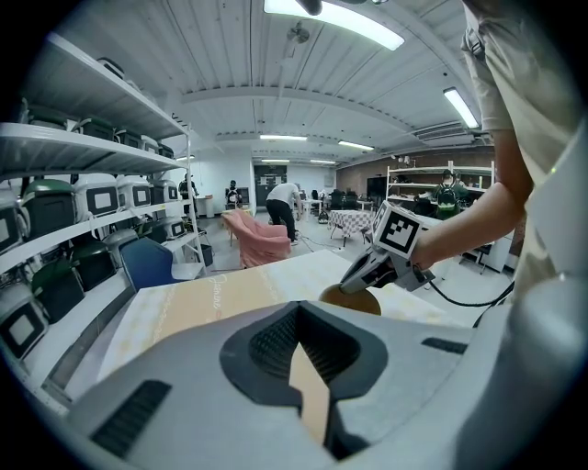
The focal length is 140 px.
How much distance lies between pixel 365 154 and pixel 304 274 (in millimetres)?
6129

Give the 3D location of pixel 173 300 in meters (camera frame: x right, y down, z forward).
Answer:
(-0.359, 0.200, 0.308)

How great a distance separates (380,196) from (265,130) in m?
4.463

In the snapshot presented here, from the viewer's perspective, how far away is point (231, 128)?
10.102ft

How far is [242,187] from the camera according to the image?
484.7cm

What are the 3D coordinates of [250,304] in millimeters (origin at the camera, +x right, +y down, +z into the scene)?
(-118, 189, 335)

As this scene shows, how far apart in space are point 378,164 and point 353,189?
1425 mm

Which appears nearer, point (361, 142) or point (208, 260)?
point (208, 260)

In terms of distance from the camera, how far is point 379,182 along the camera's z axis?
4.452 m

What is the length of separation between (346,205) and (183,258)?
17.014 feet

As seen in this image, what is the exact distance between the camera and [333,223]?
300.6 cm

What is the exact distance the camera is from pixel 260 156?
16.147 ft

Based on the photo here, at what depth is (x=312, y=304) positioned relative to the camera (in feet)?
0.325

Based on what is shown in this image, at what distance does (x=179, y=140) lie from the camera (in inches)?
130.11

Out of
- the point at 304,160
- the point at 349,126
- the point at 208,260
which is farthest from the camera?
the point at 304,160

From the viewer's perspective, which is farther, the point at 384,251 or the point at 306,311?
the point at 384,251

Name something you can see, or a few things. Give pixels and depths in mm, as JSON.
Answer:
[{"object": "bowl", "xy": [354, 300], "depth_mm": 258}]

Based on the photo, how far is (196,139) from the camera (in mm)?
3381
